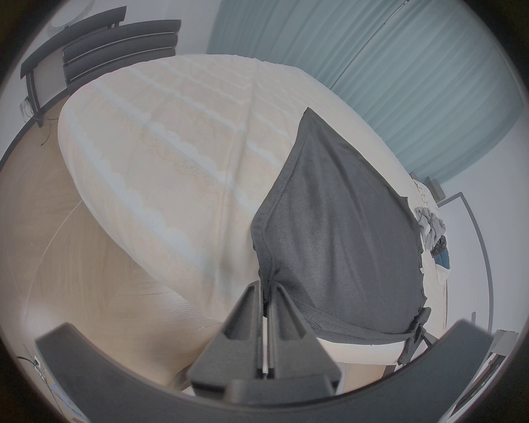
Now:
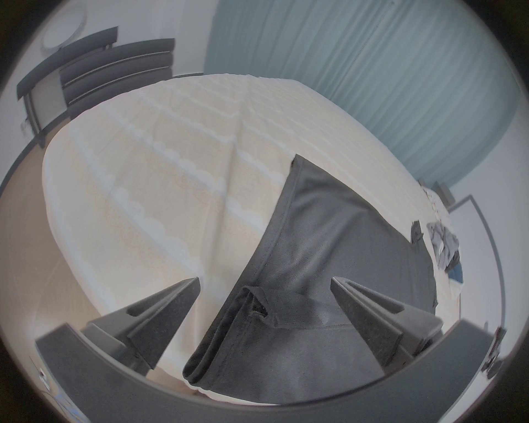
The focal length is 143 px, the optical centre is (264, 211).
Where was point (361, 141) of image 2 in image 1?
[356, 127]
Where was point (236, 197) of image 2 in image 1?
[253, 139]
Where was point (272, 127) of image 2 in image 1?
[278, 101]
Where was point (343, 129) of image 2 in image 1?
[340, 114]
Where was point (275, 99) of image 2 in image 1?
[280, 81]
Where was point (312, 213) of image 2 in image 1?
[312, 161]
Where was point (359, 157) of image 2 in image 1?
[353, 138]
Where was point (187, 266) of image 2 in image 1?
[216, 176]
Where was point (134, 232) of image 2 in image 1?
[170, 150]
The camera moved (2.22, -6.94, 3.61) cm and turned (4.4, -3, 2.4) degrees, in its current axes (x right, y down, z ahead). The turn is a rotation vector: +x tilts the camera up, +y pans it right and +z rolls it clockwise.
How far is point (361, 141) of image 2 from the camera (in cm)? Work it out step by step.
Match in image 1: (356, 127)
Lens distortion: too large to triangulate
Depth ≈ 54.0 cm
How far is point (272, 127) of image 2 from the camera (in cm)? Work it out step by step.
Match in image 1: (278, 101)
Lens distortion: too large to triangulate
Depth ≈ 27.1 cm
